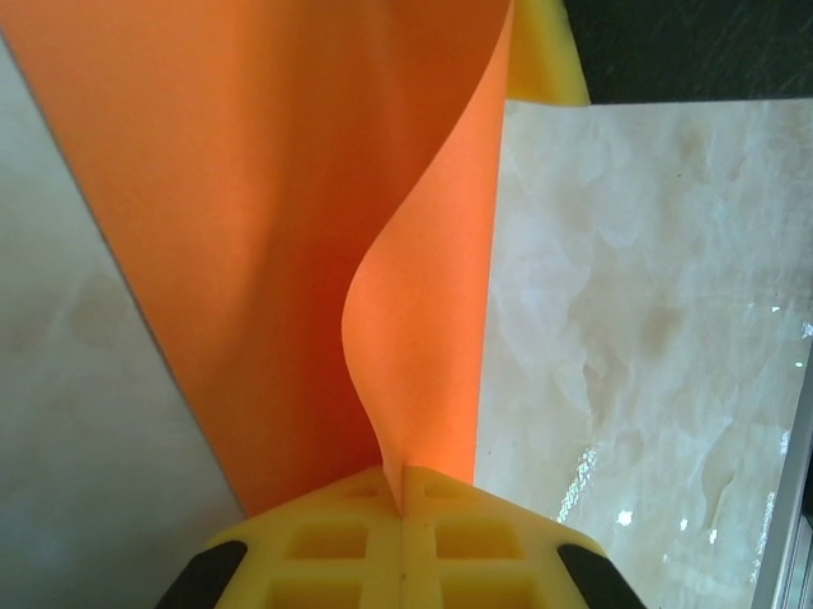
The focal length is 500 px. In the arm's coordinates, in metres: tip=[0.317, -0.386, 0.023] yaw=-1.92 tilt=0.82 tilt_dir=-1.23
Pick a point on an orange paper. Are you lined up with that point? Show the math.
Orange paper: at (283, 159)
Spot straight below the gripper: (385, 484)
Gap right in the picture ≈ -0.025 m
Gap up in the picture ≈ 0.058 m
Picture right, in the arm's axes = (cos(yaw), sin(yaw)) = (cos(-1.92), sin(-1.92)) = (-0.342, -0.940)
Picture up, in the arm's axes = (-sin(yaw), cos(yaw)) = (0.940, -0.342)
Move = gap right × picture right + gap up × picture up = -0.025 × (-0.342, -0.940) + 0.058 × (0.940, -0.342) = (0.063, 0.004) m
Target = tip + move = (0.317, -0.386) + (0.063, 0.004) = (0.380, -0.382) m
Length of the move = √(0.063² + 0.004²) = 0.063 m
Lined up (within 0.02 m)? 0.063 ≥ 0.02, so no
